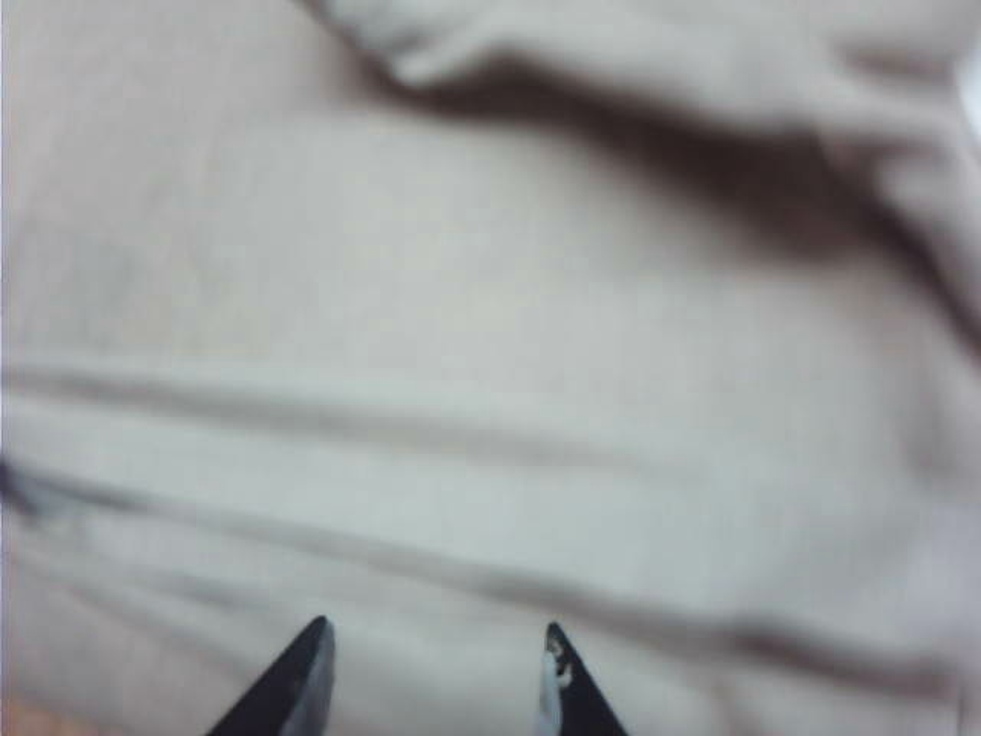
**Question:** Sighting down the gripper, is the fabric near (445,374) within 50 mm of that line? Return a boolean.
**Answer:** True

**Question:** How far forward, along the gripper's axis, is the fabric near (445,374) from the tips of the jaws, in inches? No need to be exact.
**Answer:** 4

